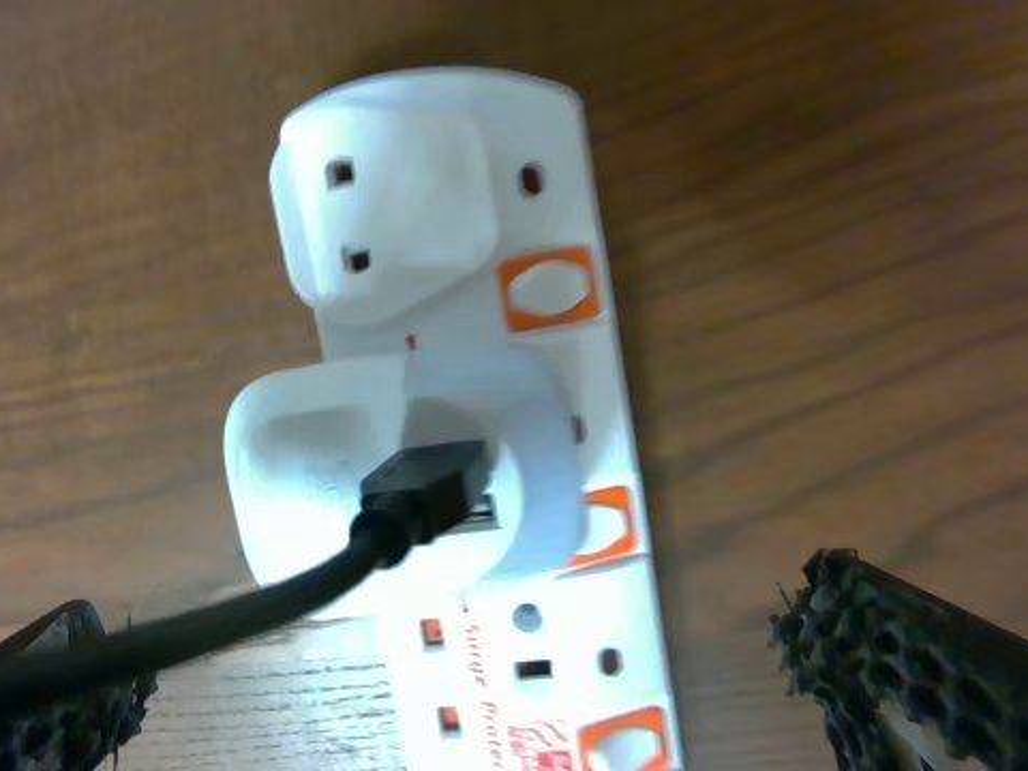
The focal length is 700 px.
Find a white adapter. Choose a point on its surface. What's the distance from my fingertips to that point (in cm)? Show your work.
Where the fingertips would meet: at (431, 637), depth ≈ 9.5 cm
White adapter: at (431, 161), depth ≈ 14.5 cm
Ahead = object depth - fingertip depth = 14.5 - 9.5 = 5.0 cm
Right of the fingertips ≈ 0.0 cm
Down from the fingertips ≈ -8.1 cm
Total distance = √(ahead² + right² + down²) = √(5.0² + 0.0² + (-8.1)²) = 9.5 cm
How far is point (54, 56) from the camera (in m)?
0.18
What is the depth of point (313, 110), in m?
0.15
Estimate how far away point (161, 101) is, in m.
0.18
